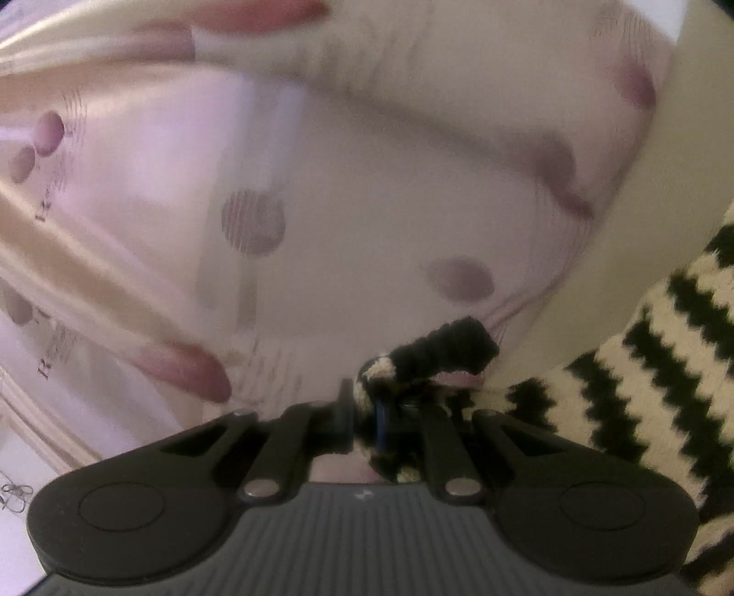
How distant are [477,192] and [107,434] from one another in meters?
0.824

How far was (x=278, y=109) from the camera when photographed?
0.264 metres

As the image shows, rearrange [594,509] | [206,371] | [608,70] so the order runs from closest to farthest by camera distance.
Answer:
[594,509] < [608,70] < [206,371]

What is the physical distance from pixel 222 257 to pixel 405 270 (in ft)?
0.662

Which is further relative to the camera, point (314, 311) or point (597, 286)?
point (314, 311)

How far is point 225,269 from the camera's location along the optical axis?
1.195 ft

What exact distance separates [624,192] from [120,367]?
769mm

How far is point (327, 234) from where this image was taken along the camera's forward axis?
0.331 metres

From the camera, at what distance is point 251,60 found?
0.750ft

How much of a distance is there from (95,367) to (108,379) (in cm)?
3.8

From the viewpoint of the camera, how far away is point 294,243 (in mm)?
340

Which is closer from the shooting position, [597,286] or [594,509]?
[594,509]

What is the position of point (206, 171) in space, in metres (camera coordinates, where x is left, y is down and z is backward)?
(0.158, -0.131, -0.303)

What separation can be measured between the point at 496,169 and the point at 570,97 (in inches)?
4.22

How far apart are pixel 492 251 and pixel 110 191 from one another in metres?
0.456

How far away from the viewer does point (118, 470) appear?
49mm

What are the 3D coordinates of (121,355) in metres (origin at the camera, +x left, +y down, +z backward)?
(0.341, 0.078, -0.389)

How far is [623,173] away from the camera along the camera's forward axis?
23.7 cm

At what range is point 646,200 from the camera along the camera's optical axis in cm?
19.5

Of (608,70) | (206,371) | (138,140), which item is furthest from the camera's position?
(206,371)

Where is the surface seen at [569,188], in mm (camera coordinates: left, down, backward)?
(-205, -111, -278)

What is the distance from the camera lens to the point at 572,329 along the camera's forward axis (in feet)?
0.879

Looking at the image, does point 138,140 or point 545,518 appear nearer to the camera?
point 545,518
